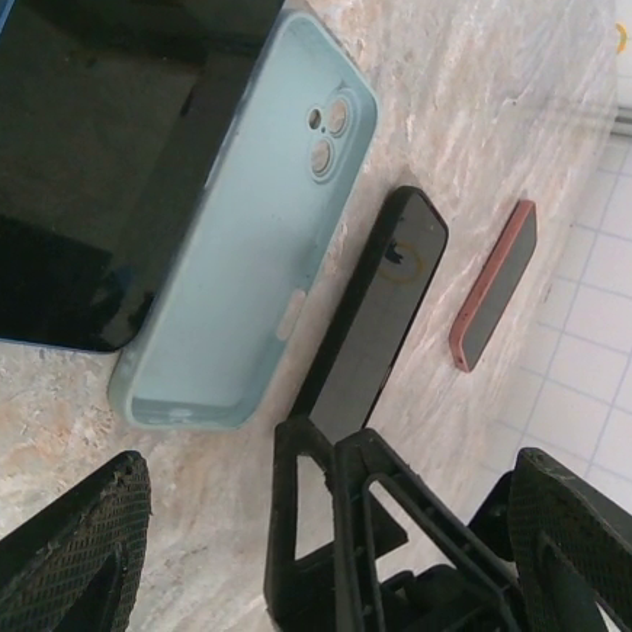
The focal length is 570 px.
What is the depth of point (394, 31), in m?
0.25
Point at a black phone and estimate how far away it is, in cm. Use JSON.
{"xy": [406, 243], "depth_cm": 30.3}
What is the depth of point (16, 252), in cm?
13.6
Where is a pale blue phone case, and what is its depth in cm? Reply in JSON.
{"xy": [199, 363], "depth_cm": 21.5}
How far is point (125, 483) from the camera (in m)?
0.09
